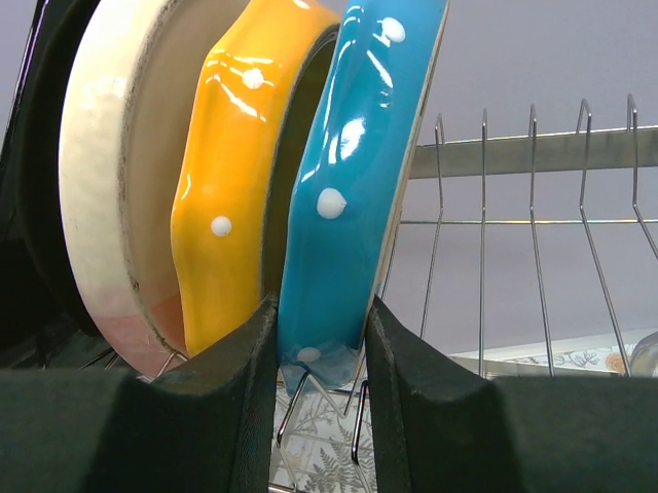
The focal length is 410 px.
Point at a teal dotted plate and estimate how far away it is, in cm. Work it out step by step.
Position in the image: (338, 206)
Edge pixels: (296, 179), (399, 204)
Apparent span = √((399 - 296)² + (204 - 179)²) = 106 px
Physical span ≈ 2.7 cm
Distance from the camera = focal length · physical span / apparent span = 410 · 2.7 / 106 = 10.4 cm
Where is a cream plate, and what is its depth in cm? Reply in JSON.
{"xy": [104, 175], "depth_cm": 11.7}
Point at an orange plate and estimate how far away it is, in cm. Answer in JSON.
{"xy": [231, 185], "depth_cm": 11.3}
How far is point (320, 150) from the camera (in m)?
0.098
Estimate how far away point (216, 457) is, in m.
0.064
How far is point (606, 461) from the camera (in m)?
0.030
